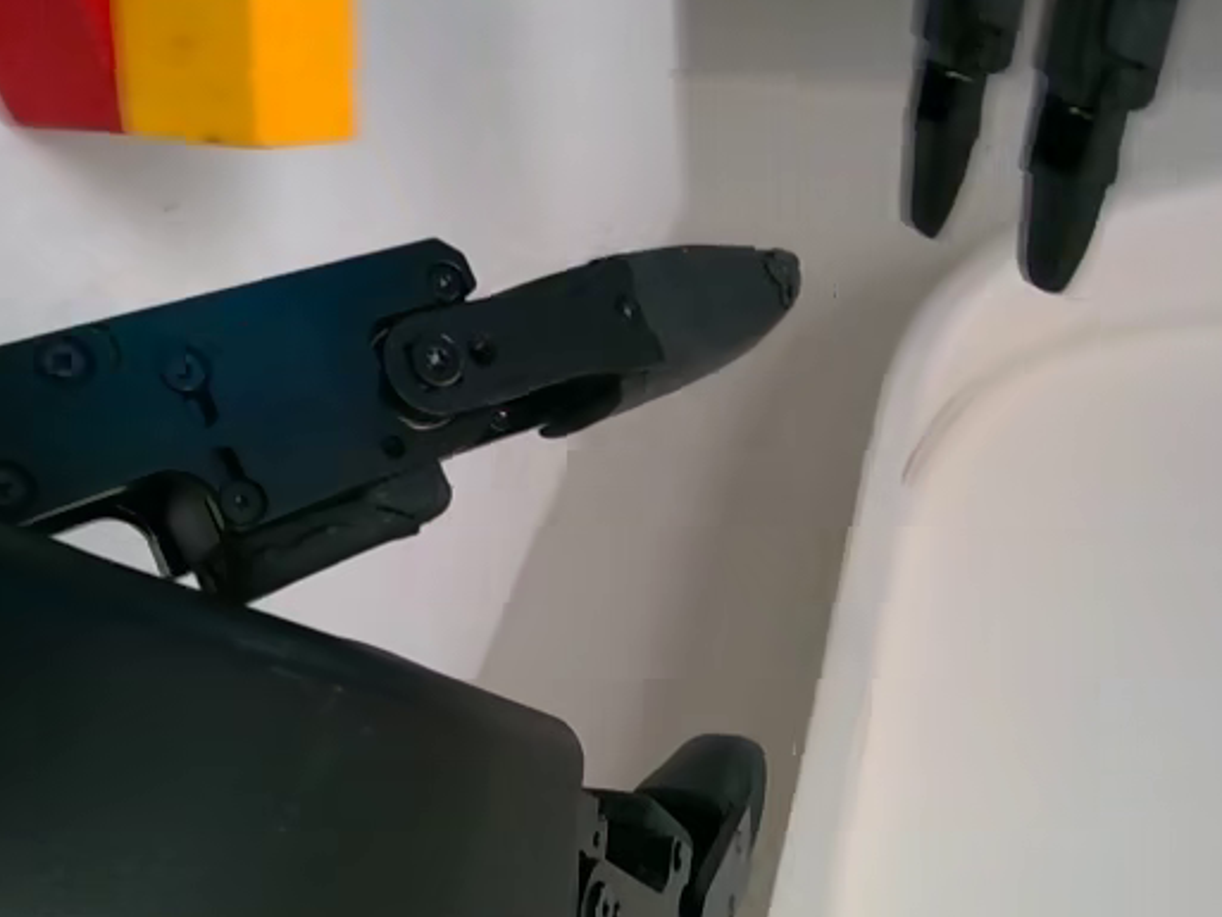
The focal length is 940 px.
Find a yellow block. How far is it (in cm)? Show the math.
Position in the image: (234, 39)
Edge pixels: (117, 40), (353, 40)
Size in pixels = 353 − 117 = 236 px
Real size ≈ 6.3 cm
Depth = focal length × real size ÷ size in pixels = 940 × 6.3 ÷ 236 = 25.1 cm
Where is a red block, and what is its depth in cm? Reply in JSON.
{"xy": [27, 25], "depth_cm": 25.5}
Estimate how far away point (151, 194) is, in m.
0.347
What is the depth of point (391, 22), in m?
0.459
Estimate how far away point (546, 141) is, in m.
0.664
